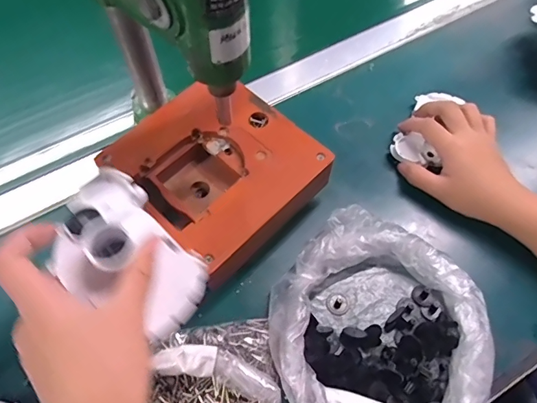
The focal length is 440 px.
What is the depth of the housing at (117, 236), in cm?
26.4
